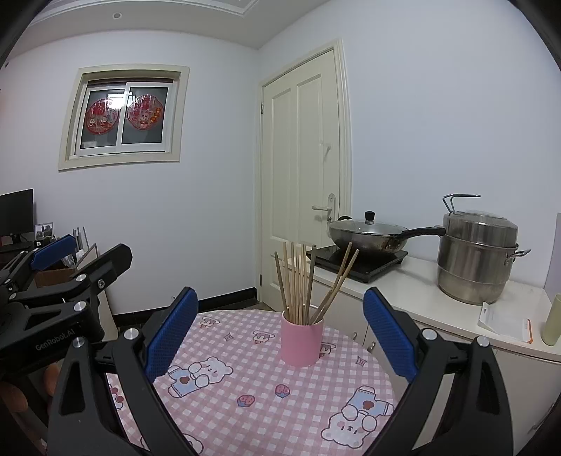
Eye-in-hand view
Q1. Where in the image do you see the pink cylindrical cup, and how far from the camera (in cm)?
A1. (302, 342), 35.2 cm

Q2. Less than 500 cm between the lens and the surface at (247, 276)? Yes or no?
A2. yes

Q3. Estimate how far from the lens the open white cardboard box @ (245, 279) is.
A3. I can't find the open white cardboard box in this picture.

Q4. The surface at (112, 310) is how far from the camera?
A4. 126.4 cm

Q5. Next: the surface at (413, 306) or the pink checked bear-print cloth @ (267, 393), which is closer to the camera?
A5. the pink checked bear-print cloth @ (267, 393)

